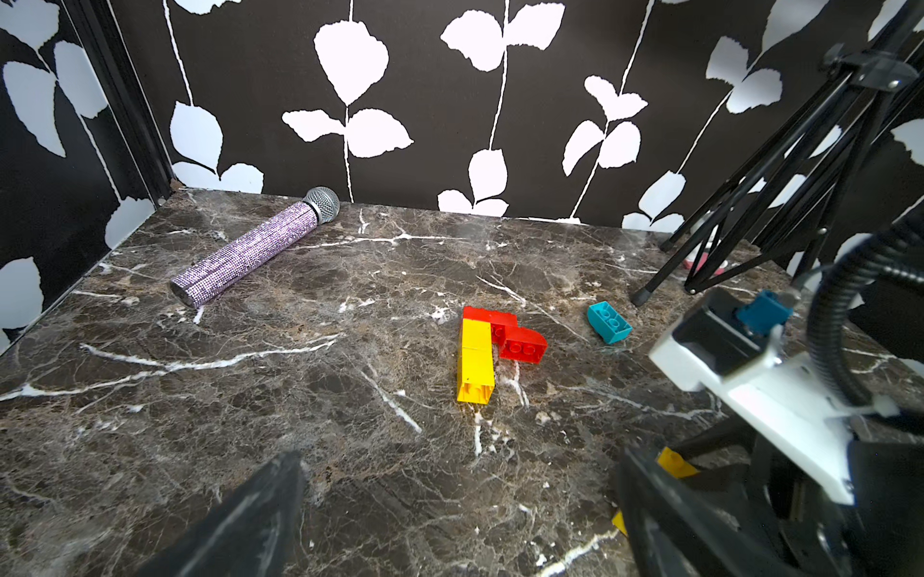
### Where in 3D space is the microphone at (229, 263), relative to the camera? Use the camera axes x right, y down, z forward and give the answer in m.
[-0.251, -0.018, 0.362]

